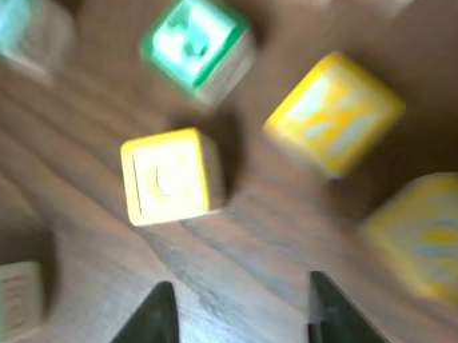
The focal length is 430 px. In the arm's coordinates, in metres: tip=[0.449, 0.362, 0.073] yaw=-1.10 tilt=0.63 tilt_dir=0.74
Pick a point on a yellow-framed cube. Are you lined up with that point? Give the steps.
Yellow-framed cube: at (446, 240)
Spot straight below the gripper: (270, 281)
Gap right in the image: about 0.058 m
Gap up in the image: about 0.015 m
Image right, in the arm's axes = (cos(yaw), sin(yaw)) = (cos(-1.10), sin(-1.10)) = (0.454, -0.891)
Image up, in the arm's axes = (-sin(yaw), cos(yaw)) = (0.891, 0.454)
Move = gap right * image right + gap up * image up = 0.058 * (0.454, -0.891) + 0.015 * (0.891, 0.454) = (0.040, -0.045) m
Goal = tip + move = (0.449, 0.362) + (0.040, -0.045) = (0.489, 0.317) m
Length of the move = sqrt(0.040^2 + (-0.045)^2) = 0.060 m
Lined up (within 0.02 m)? 0.060 >= 0.02, so no
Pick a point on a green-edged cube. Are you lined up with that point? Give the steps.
Green-edged cube: at (198, 47)
Spot straight below the gripper: (270, 281)
Gap right in the image: about -0.022 m
Gap up in the image: about 0.085 m
Image right, in the arm's axes = (cos(yaw), sin(yaw)) = (cos(-1.10), sin(-1.10)) = (0.454, -0.891)
Image up, in the arm's axes = (-sin(yaw), cos(yaw)) = (0.891, 0.454)
Move = gap right * image right + gap up * image up = -0.022 * (0.454, -0.891) + 0.085 * (0.891, 0.454) = (0.066, 0.058) m
Goal = tip + move = (0.449, 0.362) + (0.066, 0.058) = (0.515, 0.420) m
Length of the move = sqrt(0.066^2 + 0.058^2) = 0.088 m
Lined up (within 0.02 m)? 0.088 >= 0.02, so no
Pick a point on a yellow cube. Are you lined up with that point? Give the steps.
Yellow cube: at (339, 111)
Spot straight below the gripper: (270, 281)
Gap right in the image: about 0.027 m
Gap up in the image: about 0.058 m
Image right, in the arm's axes = (cos(yaw), sin(yaw)) = (cos(-1.10), sin(-1.10)) = (0.454, -0.891)
Image up, in the arm's axes = (-sin(yaw), cos(yaw)) = (0.891, 0.454)
Move = gap right * image right + gap up * image up = 0.027 * (0.454, -0.891) + 0.058 * (0.891, 0.454) = (0.064, 0.002) m
Goal = tip + move = (0.449, 0.362) + (0.064, 0.002) = (0.513, 0.364) m
Length of the move = sqrt(0.064^2 + 0.002^2) = 0.064 m
Lined up (within 0.02 m)? 0.064 >= 0.02, so no
